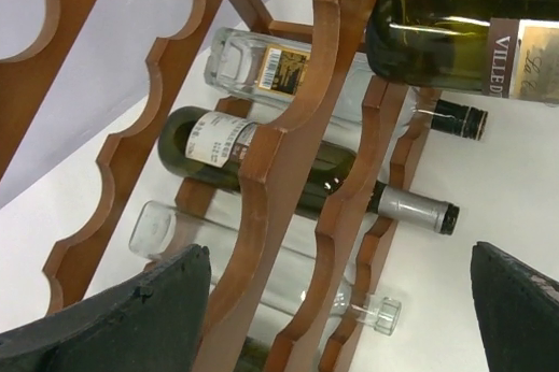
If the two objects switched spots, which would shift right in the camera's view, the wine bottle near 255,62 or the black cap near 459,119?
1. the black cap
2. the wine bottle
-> 2.
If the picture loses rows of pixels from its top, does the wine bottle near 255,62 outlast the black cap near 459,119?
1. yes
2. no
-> 2.
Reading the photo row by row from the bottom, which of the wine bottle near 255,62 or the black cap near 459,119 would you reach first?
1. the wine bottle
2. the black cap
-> 2.
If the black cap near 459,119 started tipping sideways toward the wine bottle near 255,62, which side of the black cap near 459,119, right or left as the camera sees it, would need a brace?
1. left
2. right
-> 1.
